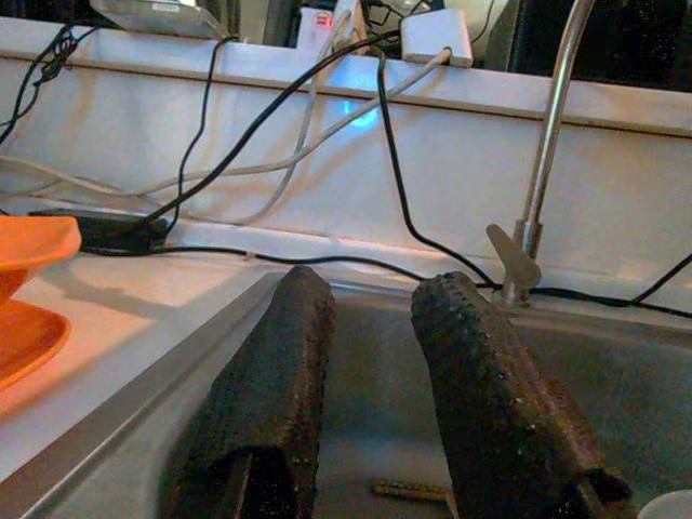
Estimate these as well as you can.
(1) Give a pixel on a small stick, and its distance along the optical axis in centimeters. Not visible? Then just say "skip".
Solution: (412, 491), 40.0 cm
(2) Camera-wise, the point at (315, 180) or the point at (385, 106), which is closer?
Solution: The closer one is the point at (385, 106).
